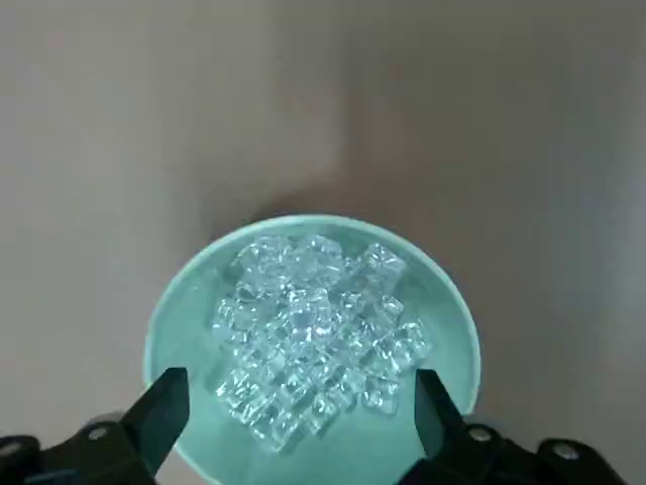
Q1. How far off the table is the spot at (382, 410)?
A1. It's 26 millimeters up.

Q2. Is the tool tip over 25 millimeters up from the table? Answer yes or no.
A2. yes

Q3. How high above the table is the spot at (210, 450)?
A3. It's 43 millimeters up.

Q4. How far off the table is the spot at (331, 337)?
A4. It's 18 millimeters up.

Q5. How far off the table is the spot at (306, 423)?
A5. It's 22 millimeters up.

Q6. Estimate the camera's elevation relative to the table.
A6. It's 195 millimeters up.

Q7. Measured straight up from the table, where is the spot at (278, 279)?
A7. Its height is 17 millimeters.

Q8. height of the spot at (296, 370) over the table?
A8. It's 18 millimeters up.

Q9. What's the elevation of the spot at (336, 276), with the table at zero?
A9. Its height is 18 millimeters.

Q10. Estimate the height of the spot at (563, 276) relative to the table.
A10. It's 0 millimeters up.

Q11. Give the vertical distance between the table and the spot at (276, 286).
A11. It's 17 millimeters up.

